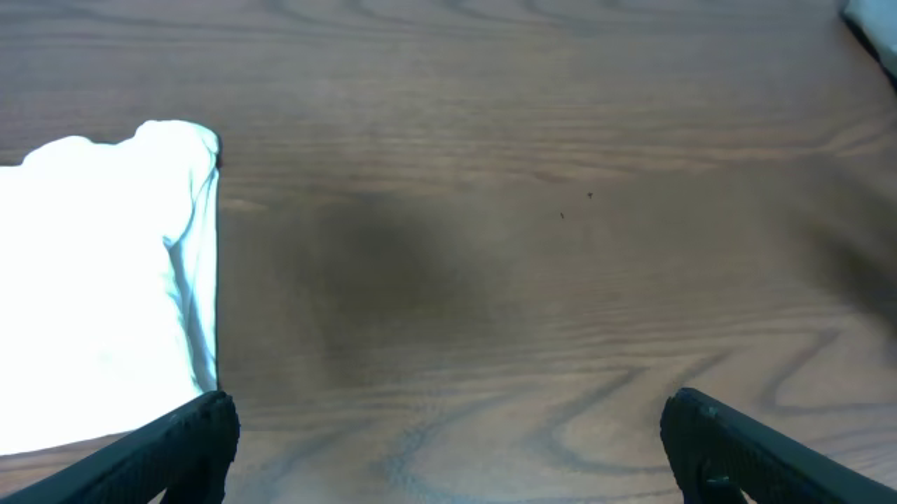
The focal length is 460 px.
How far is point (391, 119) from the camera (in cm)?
43.6
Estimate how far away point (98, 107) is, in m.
0.40
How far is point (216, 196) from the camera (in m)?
0.38
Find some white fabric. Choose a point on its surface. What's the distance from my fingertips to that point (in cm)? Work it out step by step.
Where the fingertips would meet: at (447, 413), depth ≈ 9.5 cm
White fabric: at (110, 249), depth ≈ 31.3 cm
Forward = object depth - fingertip depth = 31.3 - 9.5 = 21.8 cm
Right of the fingertips ≈ -23.6 cm
Down from the fingertips ≈ -3.6 cm
Straight-line distance = √(forward² + right² + down²) = √(21.8² + (-23.6)² + (-3.6)²) = 32.3 cm
